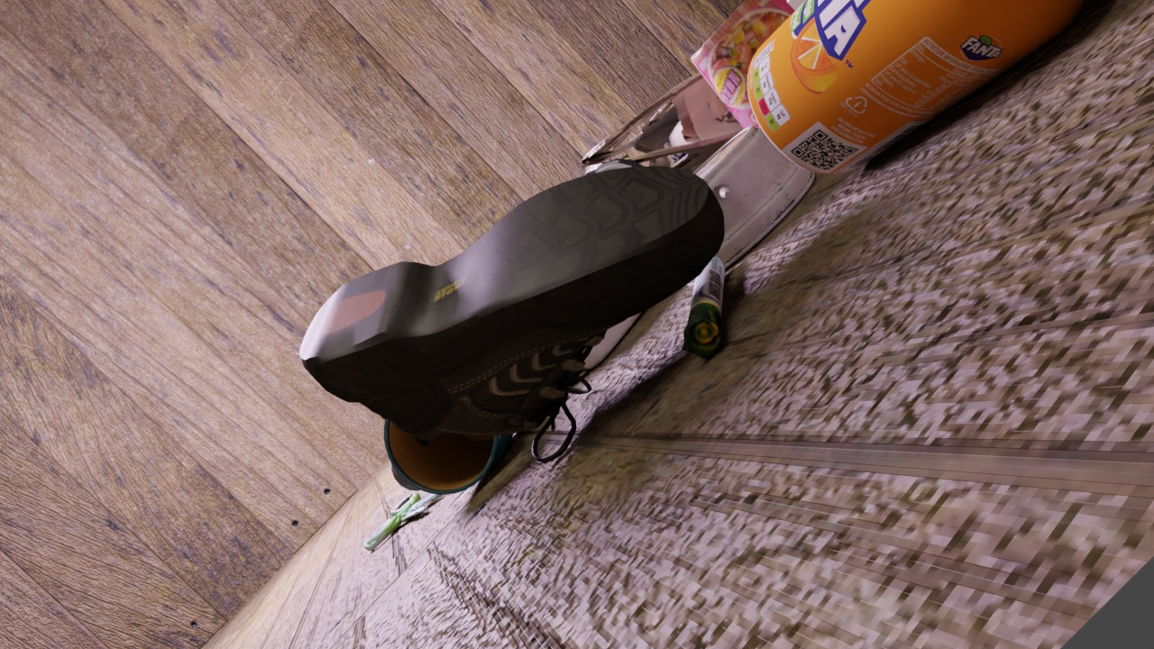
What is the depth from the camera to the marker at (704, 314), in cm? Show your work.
Edges: (713, 257), (703, 358)
True span across the view ≈ 5.1 cm
Apparent span = √((713 - 703)² + (358 - 257)²) = 101 px
Focal length ≈ 830 px
Depth = focal length · true span / apparent span = 830 · 5.1 / 101 = 41.9 cm
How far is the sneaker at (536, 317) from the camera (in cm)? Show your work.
Edges: (325, 390), (720, 205)
True span across the view ≈ 24.0 cm
Apparent span = √((720 - 325)² + (390 - 205)²) = 436 px
Depth = focal length · true span / apparent span = 830 · 24.0 / 436 = 45.7 cm
